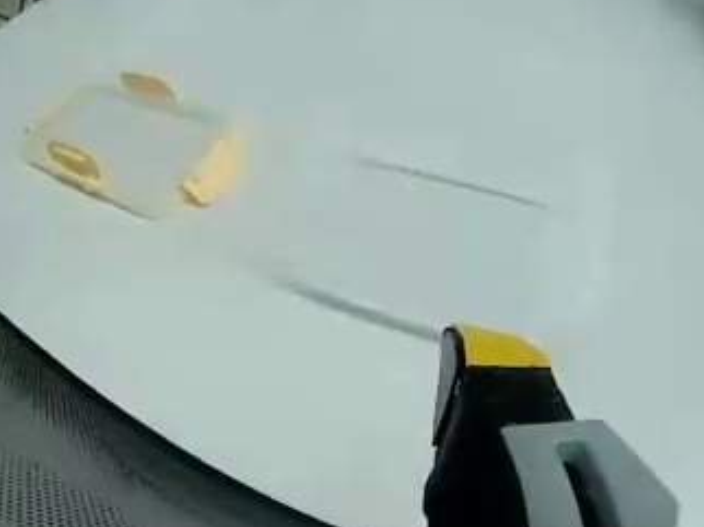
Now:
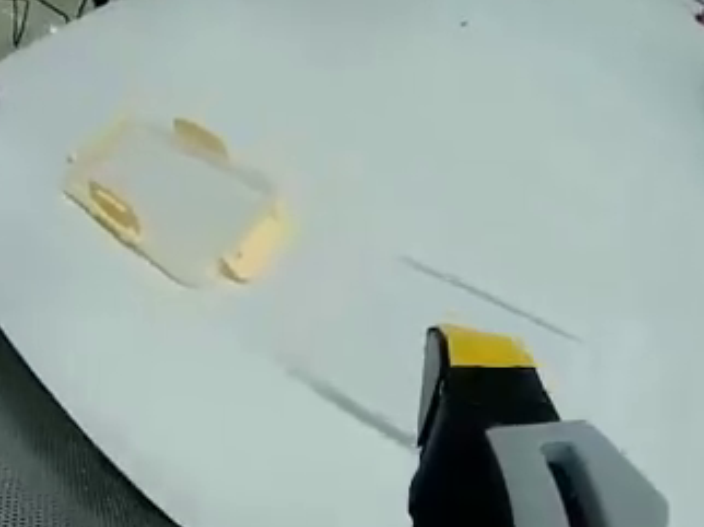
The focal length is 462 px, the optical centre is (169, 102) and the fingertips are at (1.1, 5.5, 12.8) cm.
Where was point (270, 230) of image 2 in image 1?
[226, 154]
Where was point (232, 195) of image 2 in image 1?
[185, 132]
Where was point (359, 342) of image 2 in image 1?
[328, 240]
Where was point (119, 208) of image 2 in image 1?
[78, 160]
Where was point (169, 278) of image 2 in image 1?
[133, 215]
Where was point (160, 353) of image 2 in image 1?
[135, 284]
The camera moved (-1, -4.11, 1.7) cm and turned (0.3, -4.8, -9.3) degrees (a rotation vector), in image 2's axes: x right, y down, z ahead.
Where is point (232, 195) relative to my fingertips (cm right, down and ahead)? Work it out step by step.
In image 1: (185, 132)
Lens distortion: small
Corrected for the turn = (185, 132) rotated by (-0.3, 4.8, 9.3) degrees = (218, 140)
Shift in y = 140 - 195 = -55 px
Pixels from centre = 140 - 102 = 38 px
Depth = (focal length · move down - pixels from centre · move ahead) / shift = (462 · (-4.11) - 38 · 1.7) / (-55) = (-1898.82 - 64.6) / (-55) = -1963.42 / (-55) = 35.7 cm
Right of the camera ≈ 5.0 cm
Down from the camera ≈ 7.3 cm
Offset = (right, down, depth) - fingertips = (5.0, 7.3, 35.7) - (1.1, 5.5, 12.8) = (3.9, 1.8, 22.9) cm
Between the fingers? no
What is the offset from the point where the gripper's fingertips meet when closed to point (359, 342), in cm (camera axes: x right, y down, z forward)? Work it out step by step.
In image 1: (328, 240)
Lens distortion: too large to triangulate
Estimated depth ≈ 22.9 cm
Right of the camera ≈ 11.2 cm
Down from the camera ≈ 14.1 cm
Offset = (right, down, depth) - fingertips = (11.2, 14.1, 22.9) - (1.1, 5.5, 12.8) = (10.1, 8.6, 10.1) cm
Between the fingers? no
